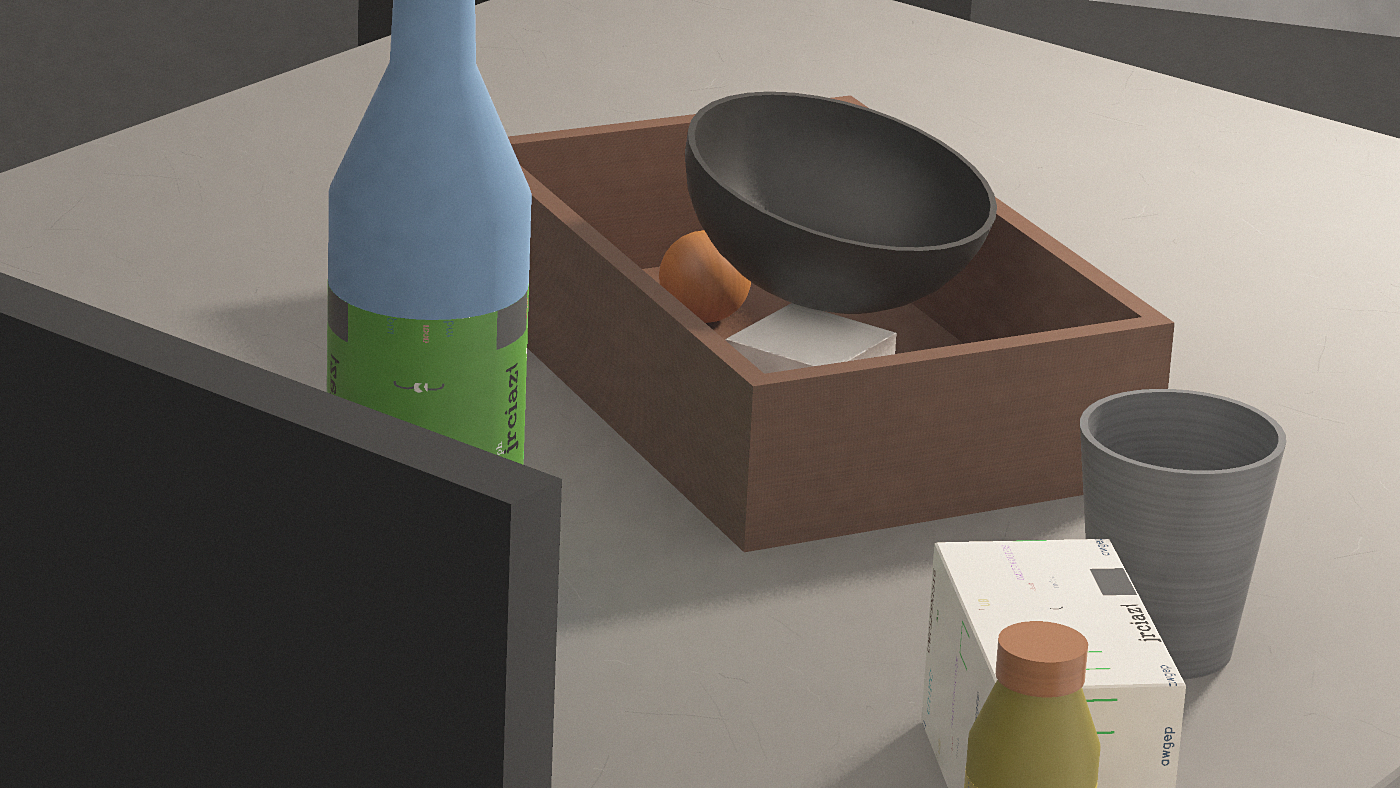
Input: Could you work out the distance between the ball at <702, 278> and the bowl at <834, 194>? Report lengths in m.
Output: 0.07
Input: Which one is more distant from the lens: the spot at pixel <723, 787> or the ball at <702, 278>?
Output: ball at <702, 278>
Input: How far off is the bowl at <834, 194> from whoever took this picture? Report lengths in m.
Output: 1.87
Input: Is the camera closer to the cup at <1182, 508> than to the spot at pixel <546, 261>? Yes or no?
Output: yes
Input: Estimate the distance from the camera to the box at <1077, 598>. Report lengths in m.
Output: 1.51
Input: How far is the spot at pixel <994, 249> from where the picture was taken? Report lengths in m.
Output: 1.87
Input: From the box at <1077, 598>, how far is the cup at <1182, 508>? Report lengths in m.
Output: 0.09
